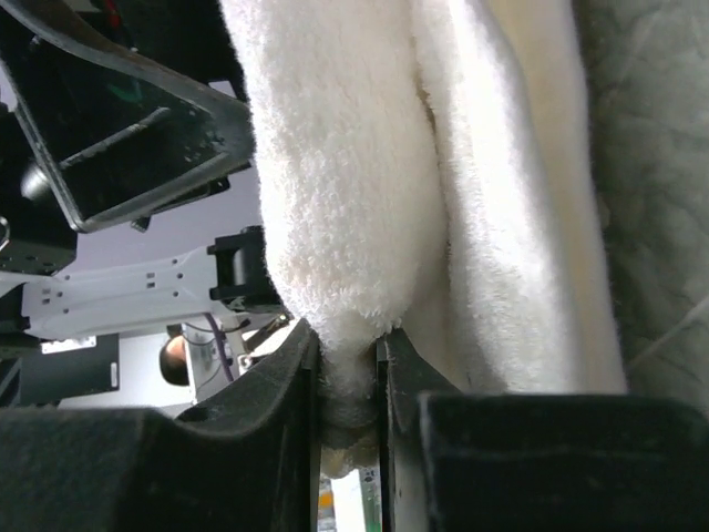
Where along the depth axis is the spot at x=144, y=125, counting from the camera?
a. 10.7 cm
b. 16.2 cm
b
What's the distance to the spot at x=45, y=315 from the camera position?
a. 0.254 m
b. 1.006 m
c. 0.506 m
c
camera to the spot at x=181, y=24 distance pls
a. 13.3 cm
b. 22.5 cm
b
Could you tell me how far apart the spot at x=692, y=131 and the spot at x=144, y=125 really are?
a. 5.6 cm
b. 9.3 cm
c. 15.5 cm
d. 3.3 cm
c
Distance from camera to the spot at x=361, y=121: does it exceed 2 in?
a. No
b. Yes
b
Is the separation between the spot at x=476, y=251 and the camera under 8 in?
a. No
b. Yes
b
